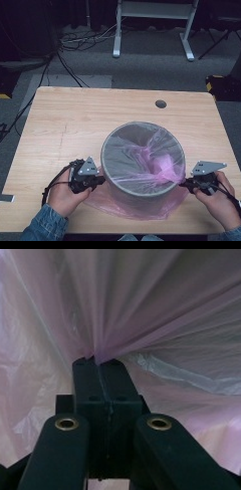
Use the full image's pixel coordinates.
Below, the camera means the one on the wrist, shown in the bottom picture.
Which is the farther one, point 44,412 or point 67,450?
point 44,412

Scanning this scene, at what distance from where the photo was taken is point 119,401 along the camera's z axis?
0.086 metres

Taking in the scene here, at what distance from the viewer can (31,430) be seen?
13.7cm

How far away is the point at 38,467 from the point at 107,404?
0.105 feet

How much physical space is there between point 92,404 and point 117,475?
0.024 metres

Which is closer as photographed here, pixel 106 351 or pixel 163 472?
pixel 163 472

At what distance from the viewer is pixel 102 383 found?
0.097 m

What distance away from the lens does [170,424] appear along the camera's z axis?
0.079 metres

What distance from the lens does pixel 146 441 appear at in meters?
0.071

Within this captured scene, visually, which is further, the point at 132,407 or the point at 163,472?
the point at 132,407

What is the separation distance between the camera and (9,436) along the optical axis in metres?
0.138

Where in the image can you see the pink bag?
(187, 299)

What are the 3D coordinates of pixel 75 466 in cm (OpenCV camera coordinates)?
(-1.0, 2.1, 6.0)

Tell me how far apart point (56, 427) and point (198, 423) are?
10.0 centimetres

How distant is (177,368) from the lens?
0.466 ft

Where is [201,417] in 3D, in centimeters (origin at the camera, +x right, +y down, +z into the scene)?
(4.2, 2.5, 15.5)

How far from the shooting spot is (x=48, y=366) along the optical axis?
15.9 centimetres

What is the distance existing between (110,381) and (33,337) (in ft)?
0.275
